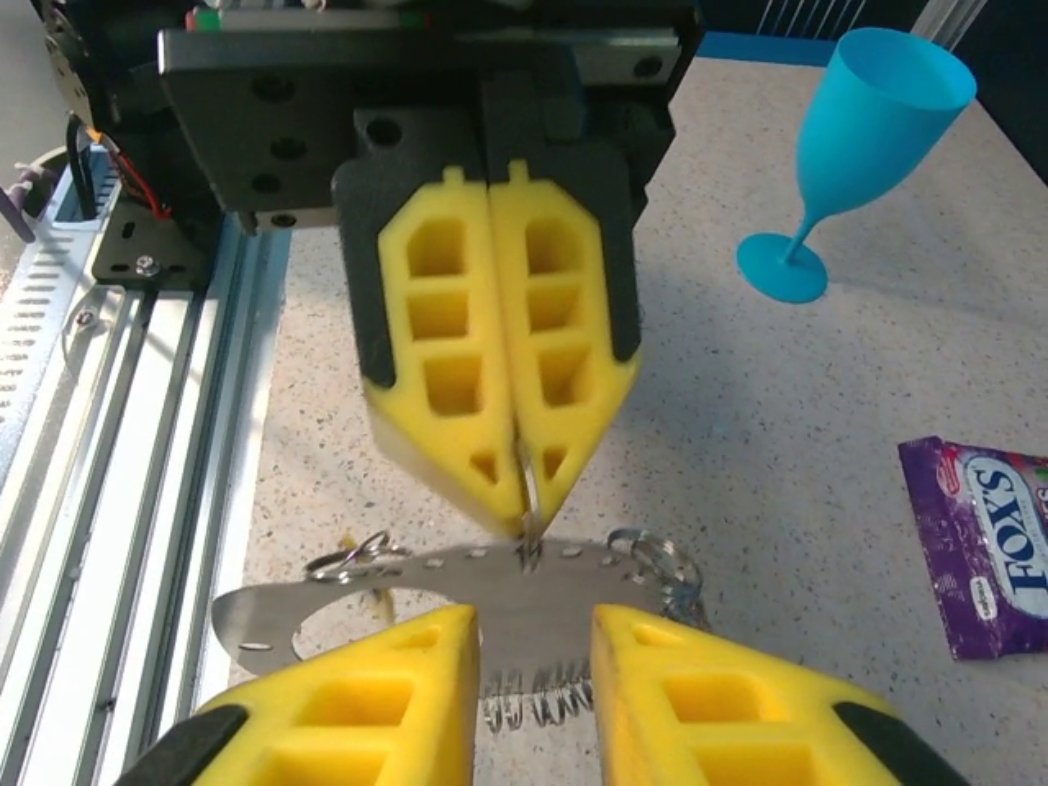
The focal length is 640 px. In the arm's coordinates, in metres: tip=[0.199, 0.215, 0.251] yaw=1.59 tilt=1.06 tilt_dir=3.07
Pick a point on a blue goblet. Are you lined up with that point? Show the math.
Blue goblet: pixel (868, 159)
Going straight down, the gripper lands at: (456, 768)
Error right in the picture: about 0.222 m
Error up in the picture: about 0.309 m
Picture right, in the arm's axes = (cos(yaw), sin(yaw)) = (cos(1.59), sin(1.59)) = (-0.019, 1.000)
Picture up, in the arm's axes = (-sin(yaw), cos(yaw)) = (-1.000, -0.019)
Move = error right * picture right + error up * picture up = 0.222 * (-0.019, 1.000) + 0.309 * (-1.000, -0.019) = (-0.313, 0.216) m
Target = tip + move = (0.199, 0.215) + (-0.313, 0.216) = (-0.114, 0.431) m
Distance to move = sqrt((-0.313)^2 + 0.216^2) = 0.380 m
Lined up (within 0.02 m)? 0.380 >= 0.02, so no
